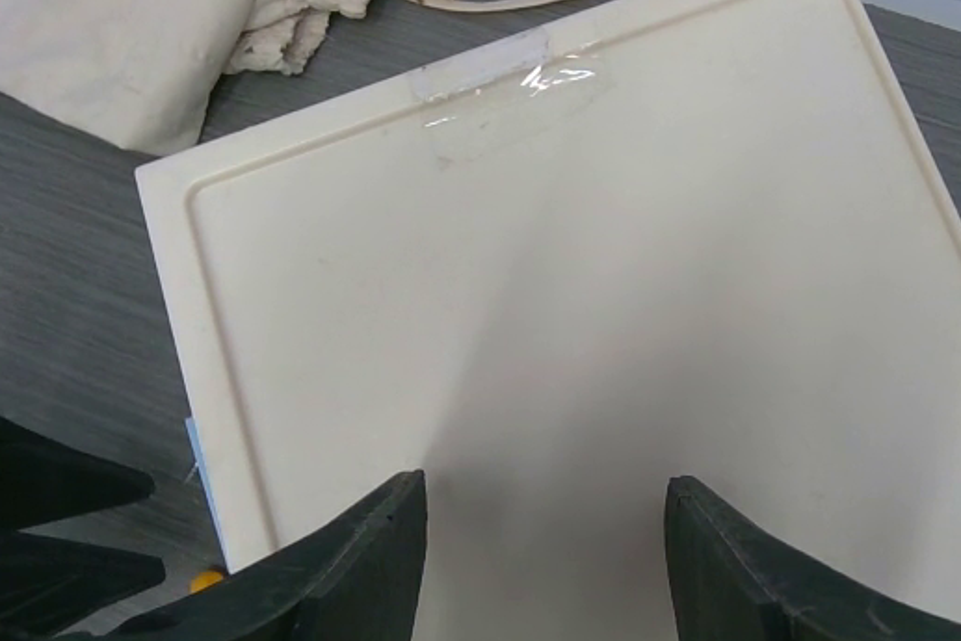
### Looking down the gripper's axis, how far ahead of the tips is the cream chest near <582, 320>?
~0.033m

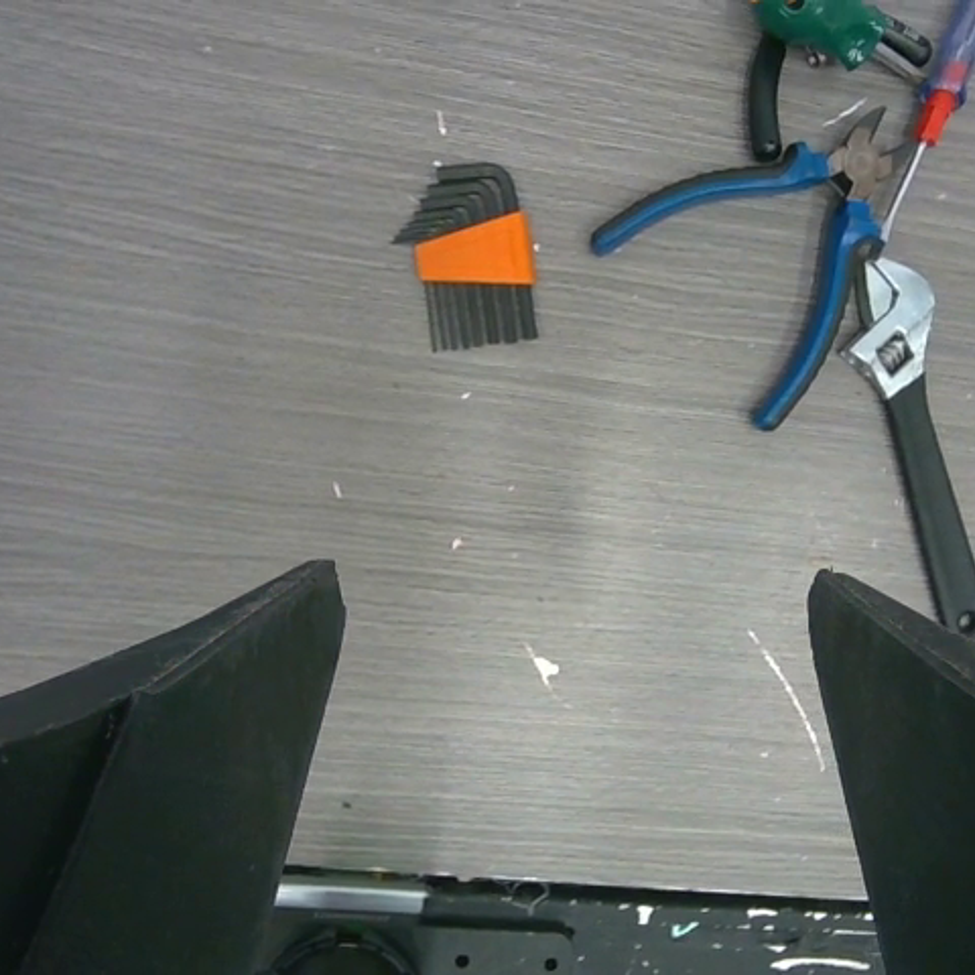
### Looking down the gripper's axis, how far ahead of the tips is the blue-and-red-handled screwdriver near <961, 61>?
~0.300m

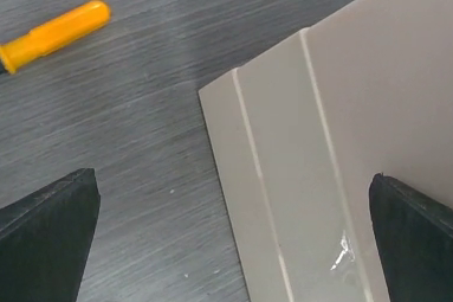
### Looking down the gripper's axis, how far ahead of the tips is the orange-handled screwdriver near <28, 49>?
~0.131m

